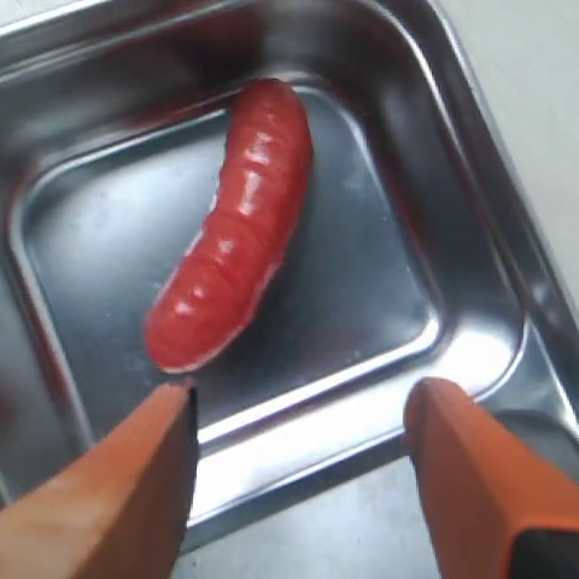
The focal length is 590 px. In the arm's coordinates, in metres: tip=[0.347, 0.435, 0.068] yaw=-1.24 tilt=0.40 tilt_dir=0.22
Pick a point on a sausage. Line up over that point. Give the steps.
Sausage: at (237, 230)
Going straight down, the gripper lands at: (296, 370)
Error right in the picture: about -0.018 m
Error up in the picture: about 0.042 m
Picture right, in the arm's axes = (cos(yaw), sin(yaw)) = (cos(-1.24), sin(-1.24)) = (0.325, -0.946)
Picture up, in the arm's axes = (-sin(yaw), cos(yaw)) = (0.946, 0.325)
Move = error right * picture right + error up * picture up = -0.018 * (0.325, -0.946) + 0.042 * (0.946, 0.325) = (0.034, 0.031) m
Goal = tip + move = (0.347, 0.435) + (0.034, 0.031) = (0.381, 0.466) m
Distance to move = sqrt(0.034^2 + 0.031^2) = 0.046 m
Lined up already (within 0.02 m)? 0.046 >= 0.02, so no
